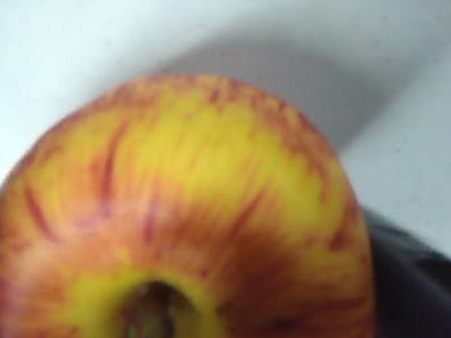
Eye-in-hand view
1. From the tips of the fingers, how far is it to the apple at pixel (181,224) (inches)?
2.1
